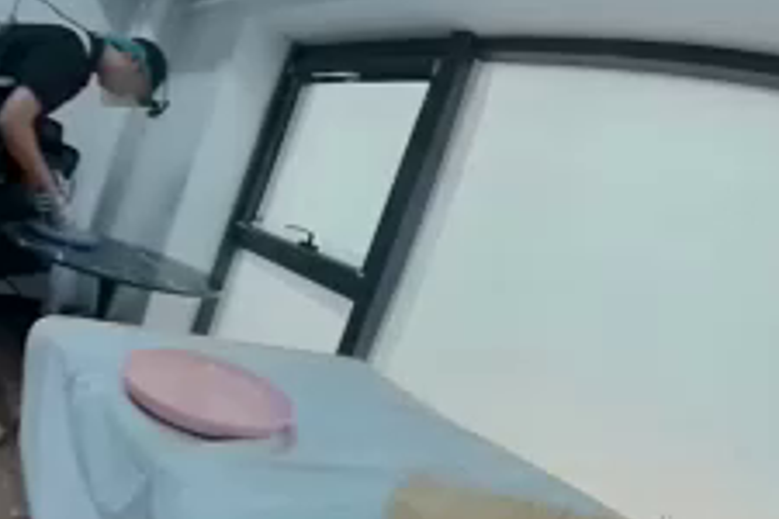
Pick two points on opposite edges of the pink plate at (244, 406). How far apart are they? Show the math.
Real size: about 23.4 cm
Edges: (126, 370), (291, 425)
Size in the image = sqrt((291 - 126)^2 + (425 - 370)^2) = 174 px
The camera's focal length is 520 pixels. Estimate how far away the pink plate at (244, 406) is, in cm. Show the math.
Distance = focal length * real size / size in the image = 520 * 23.4 / 174 = 69.9 cm
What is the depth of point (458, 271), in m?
1.52
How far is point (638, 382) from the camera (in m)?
1.08
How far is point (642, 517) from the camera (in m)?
1.01
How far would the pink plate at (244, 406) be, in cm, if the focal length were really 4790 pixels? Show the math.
Distance = focal length * real size / size in the image = 4790 * 23.4 / 174 = 644.2 cm
